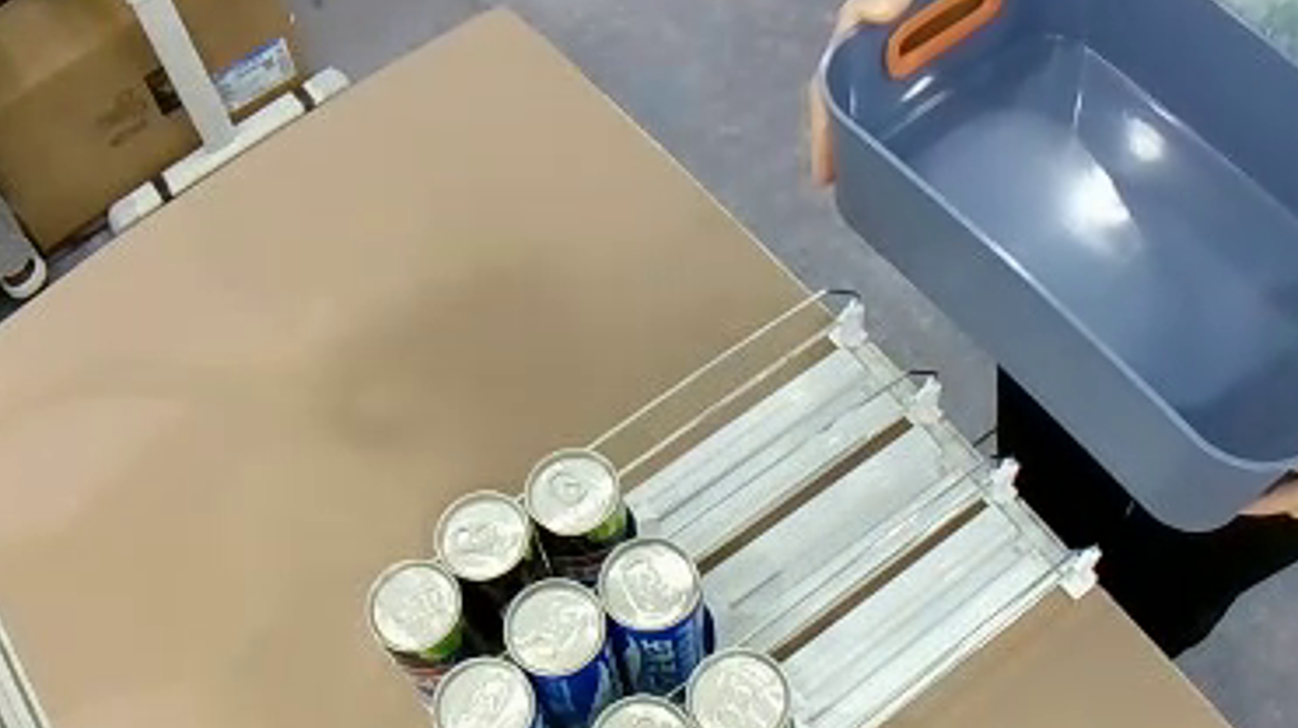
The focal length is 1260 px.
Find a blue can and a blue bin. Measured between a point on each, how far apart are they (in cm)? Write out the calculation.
Blue can: pixel (652, 586), depth ≈ 63.0 cm
Blue bin: pixel (1156, 218), depth ≈ 62.4 cm
Gap in the image plane ≈ 32.6 cm
Depth gap = 63.0 - 62.4 = 0.6 cm
Distance = √(gap in the image plane² + depth gap²) = √(32.6² + 0.6²) = 32.6 cm
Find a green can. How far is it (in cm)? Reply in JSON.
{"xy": [736, 698], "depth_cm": 60.6}
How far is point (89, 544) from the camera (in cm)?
79.8
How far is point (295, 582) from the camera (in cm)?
78.6
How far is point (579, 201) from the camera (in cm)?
90.2
